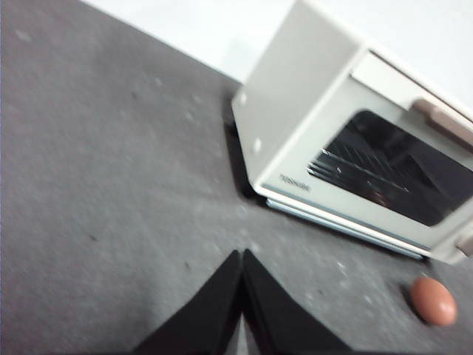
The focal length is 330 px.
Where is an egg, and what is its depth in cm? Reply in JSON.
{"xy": [434, 302], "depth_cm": 39.3}
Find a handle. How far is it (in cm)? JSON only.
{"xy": [457, 125], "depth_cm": 30.7}
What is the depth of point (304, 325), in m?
0.072
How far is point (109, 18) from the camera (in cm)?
59.1
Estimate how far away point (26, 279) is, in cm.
20.1
